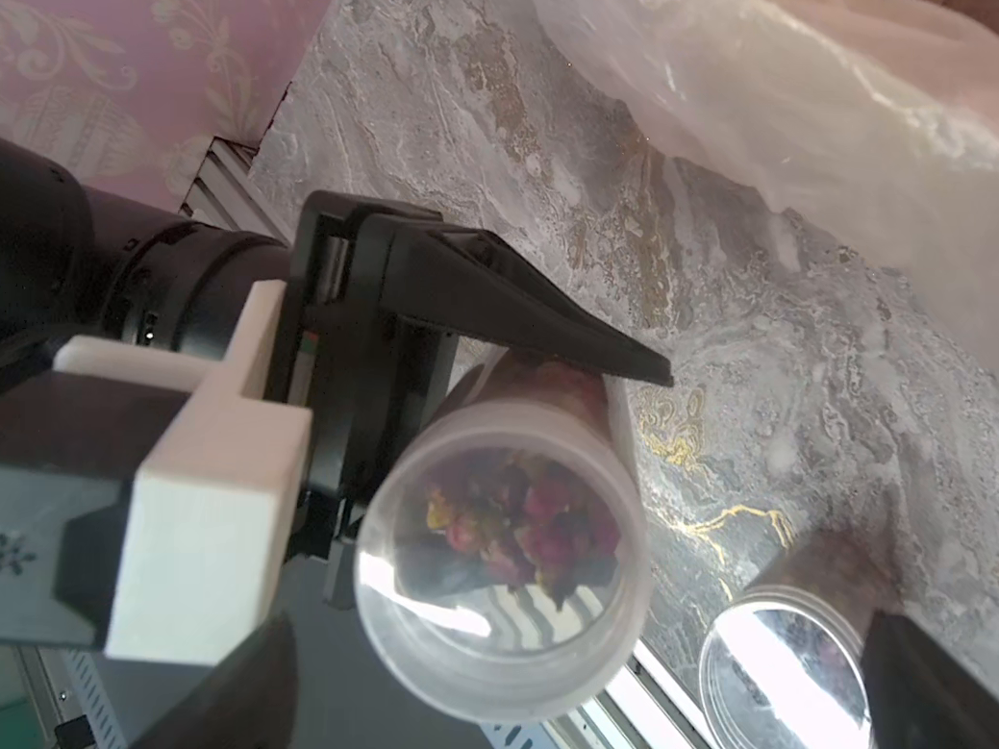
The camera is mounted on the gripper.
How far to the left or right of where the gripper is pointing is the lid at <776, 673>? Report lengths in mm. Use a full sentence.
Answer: The lateral move that lines the hand up with the lid at <776, 673> is 74 mm to the right.
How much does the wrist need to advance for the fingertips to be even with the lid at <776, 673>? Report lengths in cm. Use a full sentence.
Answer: Depth-wise, along the approach, the lid at <776, 673> lies in front of the fingers by 9.5 cm.
